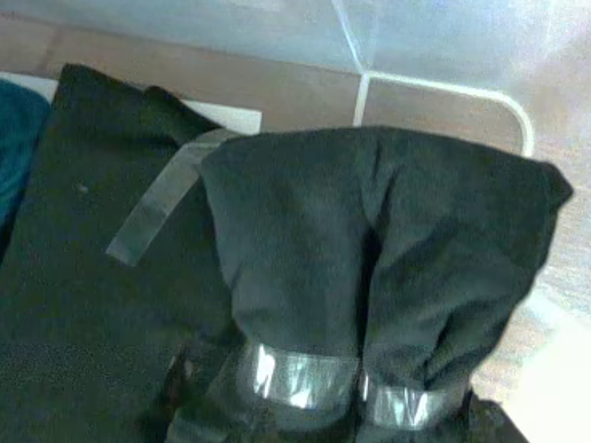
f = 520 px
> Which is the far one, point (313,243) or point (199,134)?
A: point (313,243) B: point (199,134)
B: point (199,134)
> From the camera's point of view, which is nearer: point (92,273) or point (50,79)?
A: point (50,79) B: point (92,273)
B: point (92,273)
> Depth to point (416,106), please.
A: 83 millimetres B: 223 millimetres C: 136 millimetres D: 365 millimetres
B: 223 millimetres
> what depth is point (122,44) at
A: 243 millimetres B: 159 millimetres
A: 243 millimetres
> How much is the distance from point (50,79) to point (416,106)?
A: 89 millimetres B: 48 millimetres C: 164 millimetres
C: 164 millimetres
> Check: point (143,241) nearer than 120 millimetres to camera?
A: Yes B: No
B: No
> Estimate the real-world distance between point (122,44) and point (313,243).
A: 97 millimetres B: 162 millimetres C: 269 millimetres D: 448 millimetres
B: 162 millimetres
